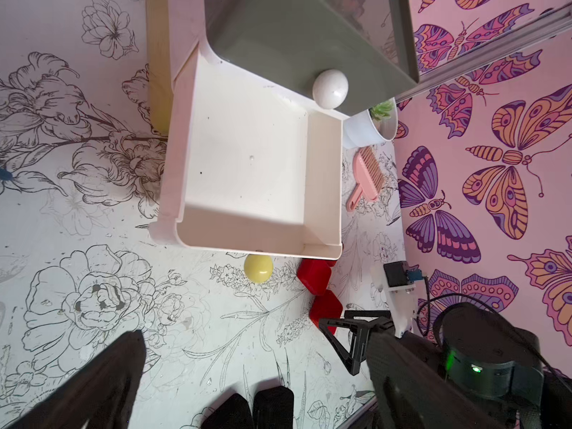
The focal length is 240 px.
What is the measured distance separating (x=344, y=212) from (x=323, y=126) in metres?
0.262

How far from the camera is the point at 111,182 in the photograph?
0.762 ft

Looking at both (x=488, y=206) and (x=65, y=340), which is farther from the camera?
(x=488, y=206)

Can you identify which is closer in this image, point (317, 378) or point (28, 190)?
point (28, 190)

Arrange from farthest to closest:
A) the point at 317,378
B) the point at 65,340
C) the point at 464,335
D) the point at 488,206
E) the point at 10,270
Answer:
the point at 488,206
the point at 317,378
the point at 464,335
the point at 65,340
the point at 10,270

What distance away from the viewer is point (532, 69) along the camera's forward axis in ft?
2.082

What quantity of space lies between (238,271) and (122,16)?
32.5cm

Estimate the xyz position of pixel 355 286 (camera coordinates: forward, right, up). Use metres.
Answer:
(0.537, 0.145, -0.144)

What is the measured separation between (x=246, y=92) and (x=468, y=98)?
0.717 m

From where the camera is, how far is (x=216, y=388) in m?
0.292

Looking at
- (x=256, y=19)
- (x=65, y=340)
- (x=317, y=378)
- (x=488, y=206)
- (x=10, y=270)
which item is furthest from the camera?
(x=488, y=206)

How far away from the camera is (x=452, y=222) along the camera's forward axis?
724mm

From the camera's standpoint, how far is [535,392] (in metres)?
0.237

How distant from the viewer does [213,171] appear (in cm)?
22.7

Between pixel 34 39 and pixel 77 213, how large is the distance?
161 mm

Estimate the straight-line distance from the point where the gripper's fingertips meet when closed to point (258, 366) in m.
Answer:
0.290

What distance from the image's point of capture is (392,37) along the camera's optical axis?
9.20 inches

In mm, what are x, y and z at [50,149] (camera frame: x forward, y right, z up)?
(199, -221, 57)

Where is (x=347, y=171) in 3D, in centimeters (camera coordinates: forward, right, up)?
(56.0, 13.4, 9.0)

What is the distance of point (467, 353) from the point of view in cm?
25.9

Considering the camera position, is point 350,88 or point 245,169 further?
point 245,169

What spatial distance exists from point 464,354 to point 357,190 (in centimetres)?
36.1

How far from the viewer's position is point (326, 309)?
42.3 cm

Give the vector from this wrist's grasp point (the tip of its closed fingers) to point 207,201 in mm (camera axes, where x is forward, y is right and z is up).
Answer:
(127, -64, 61)

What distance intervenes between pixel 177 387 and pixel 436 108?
0.882 m

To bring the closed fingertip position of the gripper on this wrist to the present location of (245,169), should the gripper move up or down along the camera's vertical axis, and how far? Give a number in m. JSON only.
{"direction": "up", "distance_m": 0.094}

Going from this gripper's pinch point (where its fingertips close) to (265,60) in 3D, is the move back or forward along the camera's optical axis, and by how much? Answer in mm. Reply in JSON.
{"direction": "forward", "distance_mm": 79}
